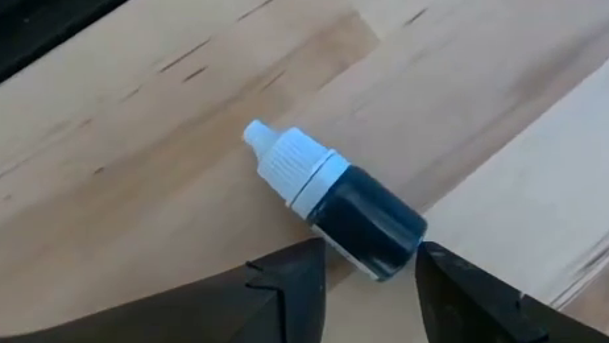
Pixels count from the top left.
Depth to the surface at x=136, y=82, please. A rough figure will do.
about 11 cm

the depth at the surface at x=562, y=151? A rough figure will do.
about 11 cm

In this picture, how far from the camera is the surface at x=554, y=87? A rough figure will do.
about 11 cm

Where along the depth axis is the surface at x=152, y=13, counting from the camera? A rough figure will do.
about 11 cm

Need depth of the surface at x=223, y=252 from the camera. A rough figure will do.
about 10 cm

